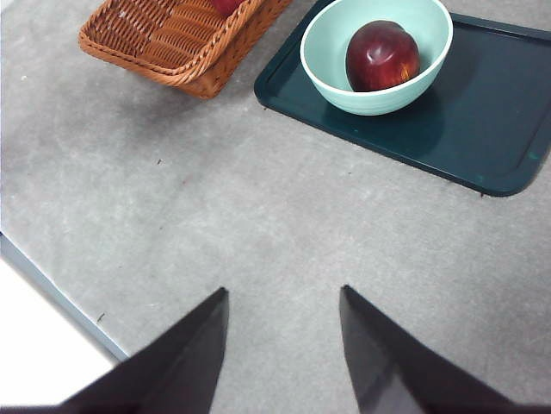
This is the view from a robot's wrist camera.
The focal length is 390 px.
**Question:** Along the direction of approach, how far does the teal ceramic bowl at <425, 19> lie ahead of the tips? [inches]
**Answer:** 10.2 inches.

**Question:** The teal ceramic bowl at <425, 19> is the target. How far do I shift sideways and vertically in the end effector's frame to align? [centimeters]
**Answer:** 12.1 centimeters to the right / 9.9 centimeters up.

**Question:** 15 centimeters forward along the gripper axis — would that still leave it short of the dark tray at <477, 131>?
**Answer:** Yes.

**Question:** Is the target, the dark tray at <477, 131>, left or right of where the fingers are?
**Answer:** Right.

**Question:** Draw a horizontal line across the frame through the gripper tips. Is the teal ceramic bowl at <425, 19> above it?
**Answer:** Yes.

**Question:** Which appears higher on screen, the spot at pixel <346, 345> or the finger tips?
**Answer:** The finger tips.

